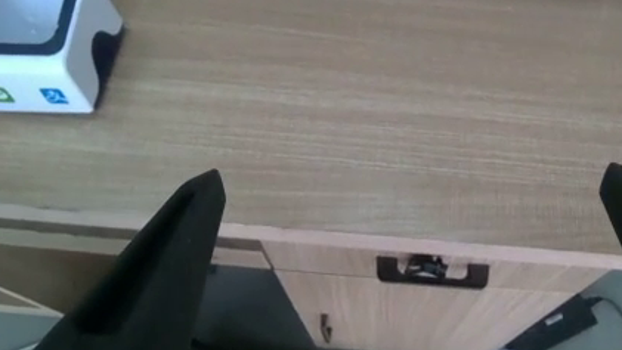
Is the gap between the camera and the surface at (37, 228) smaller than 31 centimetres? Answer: No
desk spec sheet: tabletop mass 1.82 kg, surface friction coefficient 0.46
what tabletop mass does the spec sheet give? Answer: 1.82 kg
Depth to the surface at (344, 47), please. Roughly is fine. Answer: About 47 centimetres
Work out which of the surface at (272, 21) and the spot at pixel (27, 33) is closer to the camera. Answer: The spot at pixel (27, 33)
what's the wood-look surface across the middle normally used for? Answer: Working at or putting things on
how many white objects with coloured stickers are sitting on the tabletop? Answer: Just one
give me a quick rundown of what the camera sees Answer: A light wood-grain desk fills most of the view, with a white and black object bearing green and blue stickers at the top left. Dark gripper fingers reach in at the lower left and right edge. Below the desk edge there are wooden cabinet fronts, a black fitting with an opening, and a black box with a cable at the lower right.
